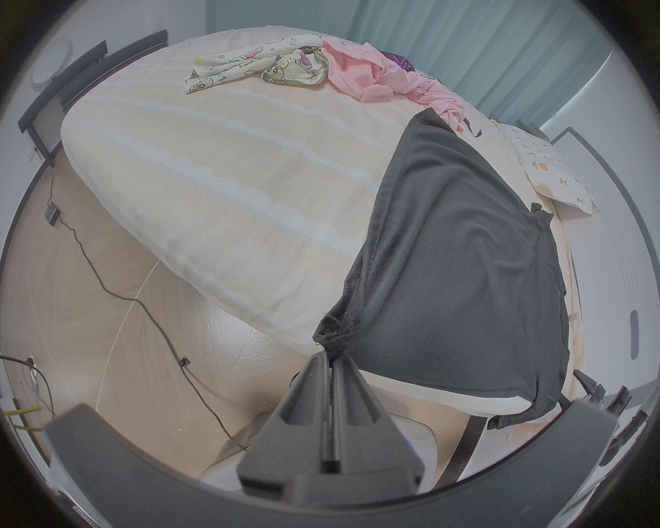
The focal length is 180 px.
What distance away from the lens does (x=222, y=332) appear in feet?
1.45

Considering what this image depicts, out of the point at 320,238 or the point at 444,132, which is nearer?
the point at 320,238

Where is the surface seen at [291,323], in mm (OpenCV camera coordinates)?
(-26, 41, 120)

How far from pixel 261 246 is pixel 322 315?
63mm

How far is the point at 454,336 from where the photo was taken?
0.14 m

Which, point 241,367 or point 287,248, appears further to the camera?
point 241,367

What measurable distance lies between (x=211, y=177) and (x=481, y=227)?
300 millimetres

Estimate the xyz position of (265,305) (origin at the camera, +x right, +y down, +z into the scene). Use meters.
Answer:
(-0.044, 0.029, 0.119)

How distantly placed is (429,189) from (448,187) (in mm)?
44

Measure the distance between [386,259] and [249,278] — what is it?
0.335 feet

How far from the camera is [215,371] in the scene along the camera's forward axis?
15.71 inches

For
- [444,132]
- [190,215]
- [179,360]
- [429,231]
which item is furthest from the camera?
[179,360]

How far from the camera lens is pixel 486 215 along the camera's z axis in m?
0.20

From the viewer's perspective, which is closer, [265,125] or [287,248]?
[287,248]

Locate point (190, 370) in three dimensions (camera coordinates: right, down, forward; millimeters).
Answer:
(-392, 298, 378)

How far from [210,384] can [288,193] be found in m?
0.55

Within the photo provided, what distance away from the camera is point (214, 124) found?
0.464ft

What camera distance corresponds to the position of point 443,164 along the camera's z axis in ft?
0.67

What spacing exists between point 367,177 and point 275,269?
0.402 feet

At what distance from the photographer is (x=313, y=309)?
118mm

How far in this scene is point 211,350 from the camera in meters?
0.42

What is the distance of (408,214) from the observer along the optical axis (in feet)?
0.49

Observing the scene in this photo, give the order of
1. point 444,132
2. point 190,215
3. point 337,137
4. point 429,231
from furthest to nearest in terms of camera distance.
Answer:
point 444,132 > point 337,137 > point 429,231 > point 190,215
